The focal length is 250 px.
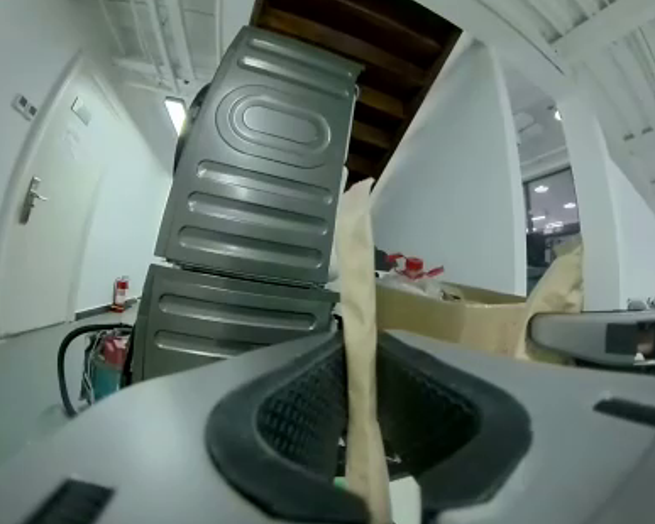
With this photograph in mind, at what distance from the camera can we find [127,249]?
2.797 metres

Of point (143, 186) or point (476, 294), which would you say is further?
point (143, 186)

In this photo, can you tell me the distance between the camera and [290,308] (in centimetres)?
70.6

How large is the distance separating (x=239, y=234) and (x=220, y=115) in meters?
0.349

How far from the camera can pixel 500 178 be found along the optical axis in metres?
1.020

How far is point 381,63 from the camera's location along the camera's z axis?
128.7 centimetres

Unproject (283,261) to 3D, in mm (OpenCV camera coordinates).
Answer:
(-120, -1, 702)

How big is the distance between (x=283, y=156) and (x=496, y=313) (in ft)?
2.410

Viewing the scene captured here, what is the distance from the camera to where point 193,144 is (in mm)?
625

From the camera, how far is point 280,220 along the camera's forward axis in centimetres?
69.9

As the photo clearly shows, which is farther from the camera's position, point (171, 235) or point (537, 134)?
point (537, 134)

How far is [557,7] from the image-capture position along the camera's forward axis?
2.297 feet

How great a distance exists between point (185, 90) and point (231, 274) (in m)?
2.359

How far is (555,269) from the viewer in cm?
14.8

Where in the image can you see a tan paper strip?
(357, 274)

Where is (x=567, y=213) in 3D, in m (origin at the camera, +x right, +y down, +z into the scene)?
(4.015, -0.641, 3.148)

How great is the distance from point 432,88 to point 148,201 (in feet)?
11.779

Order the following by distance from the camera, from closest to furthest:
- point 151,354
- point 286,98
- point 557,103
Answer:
point 151,354, point 286,98, point 557,103
